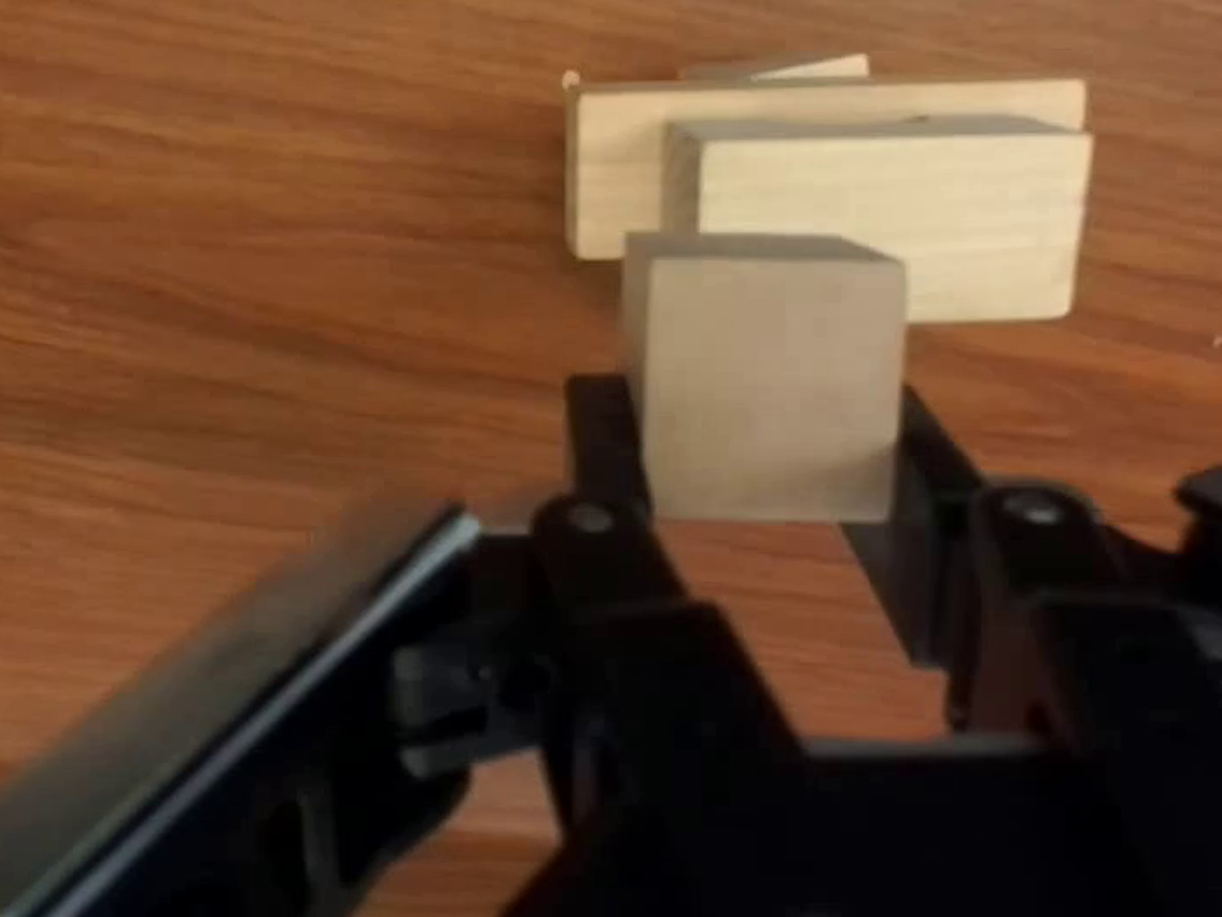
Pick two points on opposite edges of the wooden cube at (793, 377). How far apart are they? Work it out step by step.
Real span ≈ 3.3 cm
Opposite edges: (629, 377), (901, 377)
Span in the image = 901 − 629 = 272 px
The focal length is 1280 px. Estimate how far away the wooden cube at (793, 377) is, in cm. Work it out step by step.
Distance from the camera = focal length × real span ÷ span in the image = 1280 × 3.3 ÷ 272 = 15.5 cm
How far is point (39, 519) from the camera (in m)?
0.29
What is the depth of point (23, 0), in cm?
26.0
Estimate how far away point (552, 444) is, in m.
0.30
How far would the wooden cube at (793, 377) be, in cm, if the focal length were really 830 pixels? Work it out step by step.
Distance from the camera = focal length × real span ÷ span in the image = 830 × 3.3 ÷ 272 = 10.1 cm
